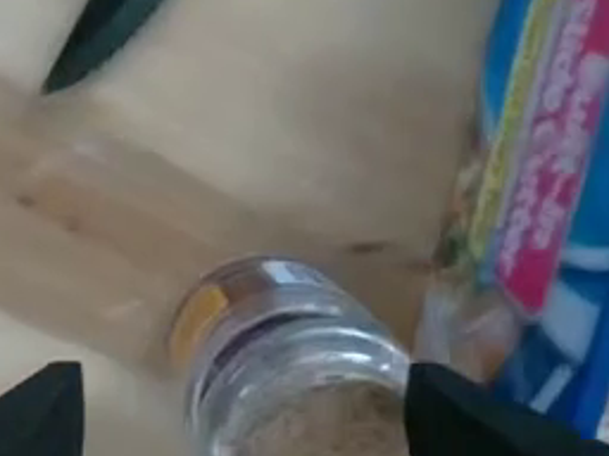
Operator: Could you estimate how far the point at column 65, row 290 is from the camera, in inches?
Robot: roughly 6.2 in
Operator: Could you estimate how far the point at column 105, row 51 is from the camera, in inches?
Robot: roughly 6.0 in
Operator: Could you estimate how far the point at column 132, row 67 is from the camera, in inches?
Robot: roughly 6.1 in
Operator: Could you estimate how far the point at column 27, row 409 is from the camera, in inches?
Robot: roughly 3.3 in
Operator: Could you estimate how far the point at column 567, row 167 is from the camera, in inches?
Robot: roughly 5.5 in
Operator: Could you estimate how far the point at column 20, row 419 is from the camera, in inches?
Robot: roughly 3.2 in
